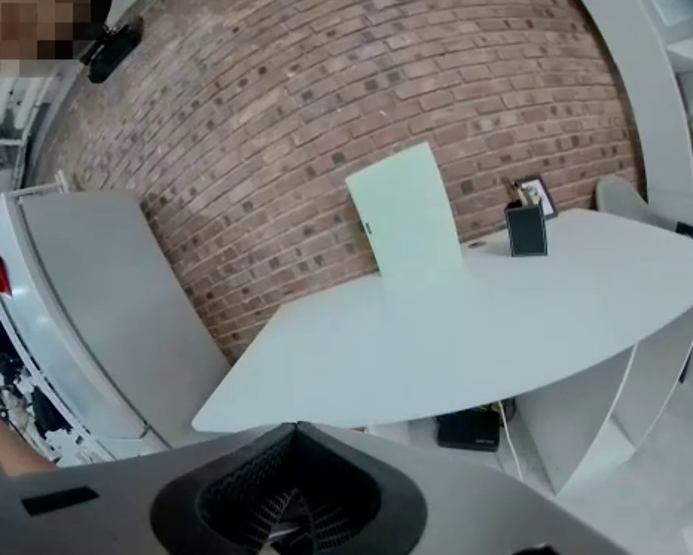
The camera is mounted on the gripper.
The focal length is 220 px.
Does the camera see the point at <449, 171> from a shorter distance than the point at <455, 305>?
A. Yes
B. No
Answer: B.
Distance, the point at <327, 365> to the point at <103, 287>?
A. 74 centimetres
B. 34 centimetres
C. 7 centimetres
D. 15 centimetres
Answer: A.
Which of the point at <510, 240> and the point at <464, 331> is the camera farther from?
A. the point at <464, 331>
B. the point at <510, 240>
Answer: B.
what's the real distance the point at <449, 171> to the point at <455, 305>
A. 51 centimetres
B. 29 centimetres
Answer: A.
